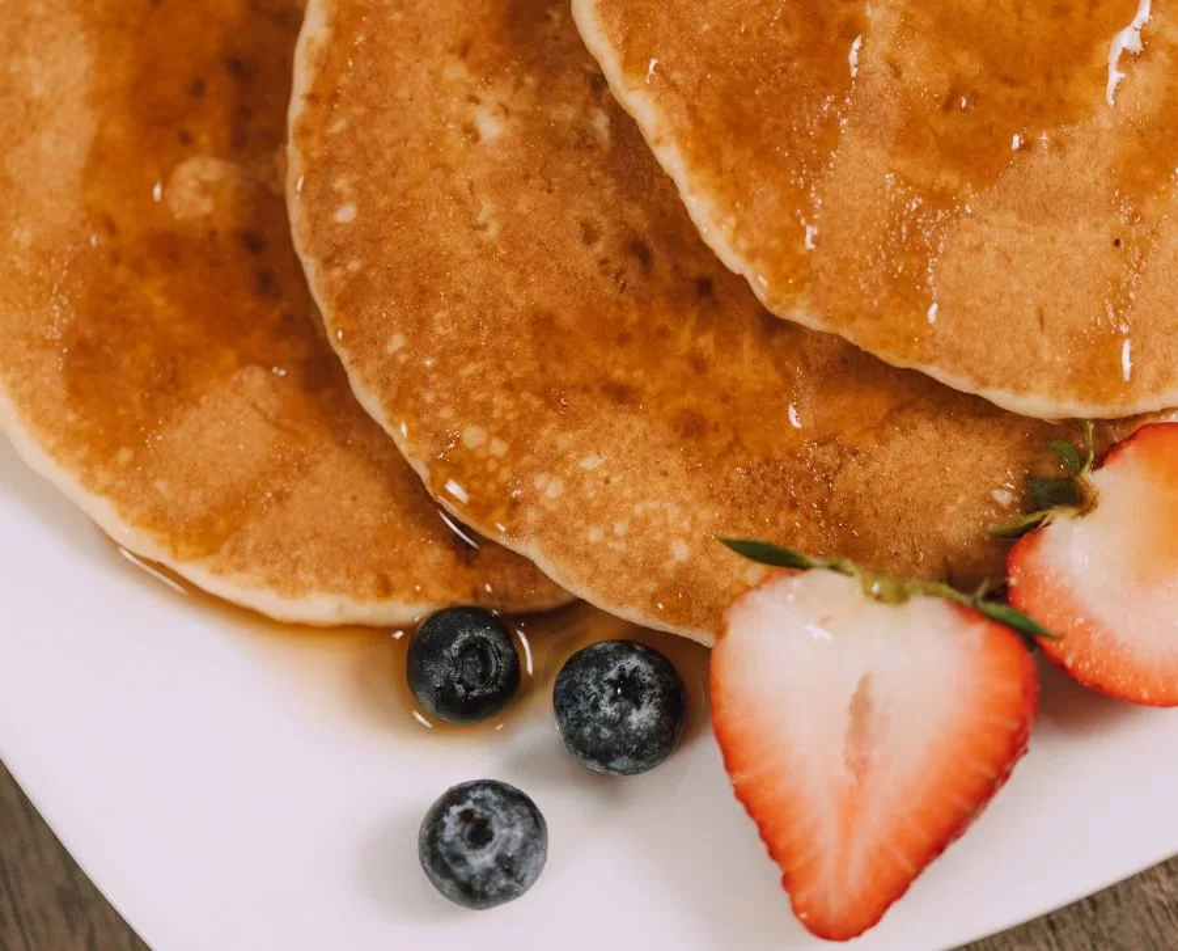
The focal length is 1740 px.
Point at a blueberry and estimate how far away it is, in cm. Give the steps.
Pixel: (621, 706)
Opposite edges: (581, 650), (659, 763)
Apparent size = sqrt((659 - 581)^2 + (763 - 650)^2) = 137 px
Physical size: about 1.5 cm
Depth = focal length * physical size / apparent size = 1740 * 1.5 / 137 = 19.1 cm
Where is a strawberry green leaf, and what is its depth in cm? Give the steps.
Pixel: (771, 554)
Opposite edges: (717, 540), (827, 566)
Apparent size = sqrt((827 - 717)^2 + (566 - 540)^2) = 113 px
Physical size: about 1.1 cm
Depth = focal length * physical size / apparent size = 1740 * 1.1 / 113 = 16.9 cm
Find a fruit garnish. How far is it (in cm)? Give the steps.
Pixel: (864, 728)
Opposite edges: (852, 937), (868, 575)
Apparent size = sqrt((868 - 852)^2 + (937 - 575)^2) = 362 px
Physical size: about 3.6 cm
Depth = focal length * physical size / apparent size = 1740 * 3.6 / 362 = 17.3 cm
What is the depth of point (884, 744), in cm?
17.4
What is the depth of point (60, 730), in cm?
19.2
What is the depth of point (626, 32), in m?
0.184
